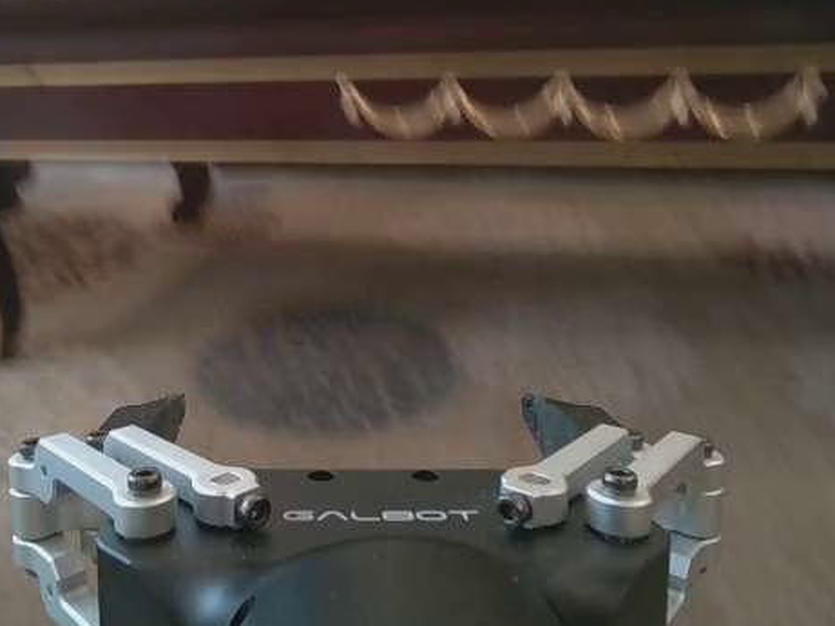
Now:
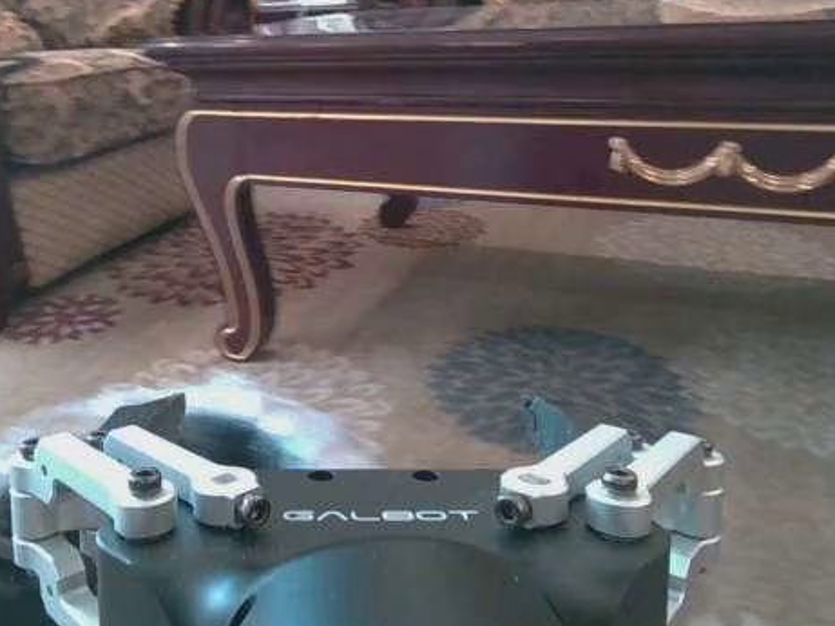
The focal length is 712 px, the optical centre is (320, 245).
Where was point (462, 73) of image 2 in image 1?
[187, 22]
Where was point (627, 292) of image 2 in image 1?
[412, 273]
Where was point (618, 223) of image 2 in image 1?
[413, 212]
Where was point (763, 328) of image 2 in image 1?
[535, 297]
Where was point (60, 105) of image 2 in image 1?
out of view
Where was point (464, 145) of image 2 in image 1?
[198, 103]
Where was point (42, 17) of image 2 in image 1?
out of view
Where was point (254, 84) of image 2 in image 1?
out of view
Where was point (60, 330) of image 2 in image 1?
out of view
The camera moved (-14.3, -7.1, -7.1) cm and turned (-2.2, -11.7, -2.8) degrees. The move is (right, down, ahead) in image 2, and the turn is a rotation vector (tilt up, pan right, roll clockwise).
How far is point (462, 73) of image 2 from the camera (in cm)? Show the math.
In image 1: (187, 22)
Lens distortion: small
With the camera's turn undone = (187, 22) rotated by (2.2, 11.7, 2.8) degrees = (345, -7)
Shift in x = 345 − 462 = -117 px
Pixels from centre = 345 − 320 = 25 px
Depth = (focal length × move right − pixels from centre × move ahead) ÷ shift = (712 × (-14.3) − 25 × (-7.1)) ÷ (-117) = (-10181.6 − (-177.5)) ÷ (-117) = -10004.1 ÷ (-117) = 85.5 cm
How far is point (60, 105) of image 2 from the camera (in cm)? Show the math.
In image 1: out of view, so can't triangulate
Depth ≈ 133.6 cm
